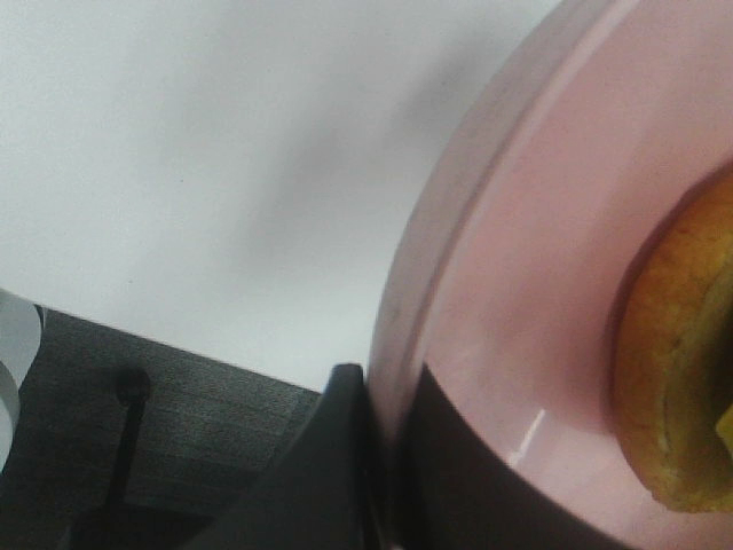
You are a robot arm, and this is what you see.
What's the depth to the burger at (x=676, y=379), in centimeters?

approximately 14.8 centimeters

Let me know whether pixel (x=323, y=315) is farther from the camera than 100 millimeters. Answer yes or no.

yes

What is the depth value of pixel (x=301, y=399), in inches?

approximately 44.1 inches

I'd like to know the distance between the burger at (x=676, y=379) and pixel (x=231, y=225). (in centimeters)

approximately 15.6 centimeters

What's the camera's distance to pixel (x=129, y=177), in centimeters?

approximately 20.3 centimeters

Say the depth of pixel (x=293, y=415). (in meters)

approximately 1.127 meters

